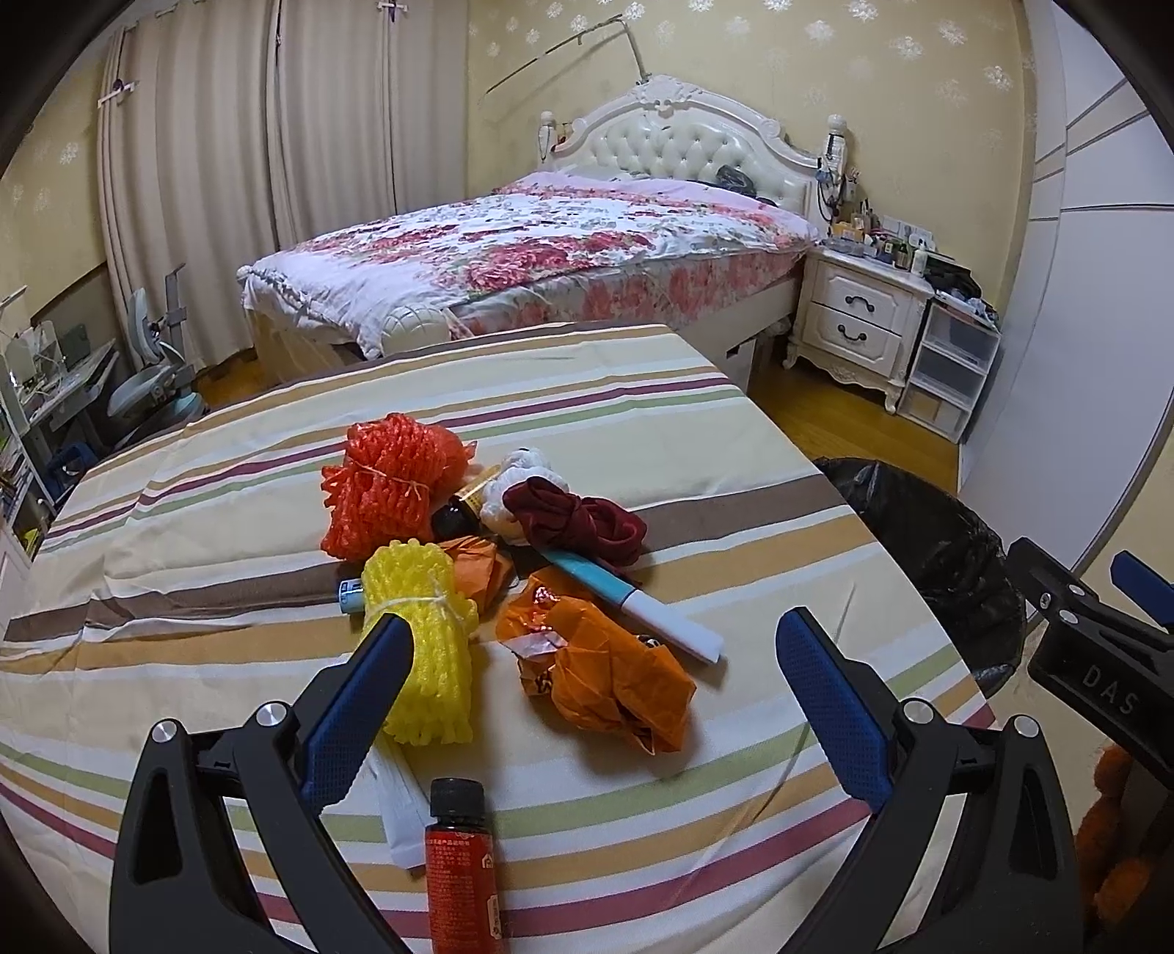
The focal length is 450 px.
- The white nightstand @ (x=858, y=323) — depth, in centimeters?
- 145.7 cm.
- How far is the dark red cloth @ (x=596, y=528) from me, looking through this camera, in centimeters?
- 21.1 cm.
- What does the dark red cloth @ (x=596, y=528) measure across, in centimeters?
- 2.4 cm.
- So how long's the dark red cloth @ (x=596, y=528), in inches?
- 2.6 in.
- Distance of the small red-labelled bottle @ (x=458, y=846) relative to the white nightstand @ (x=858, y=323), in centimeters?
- 189.9 cm.
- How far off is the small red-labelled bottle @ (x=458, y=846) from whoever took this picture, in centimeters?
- 10.7 cm.
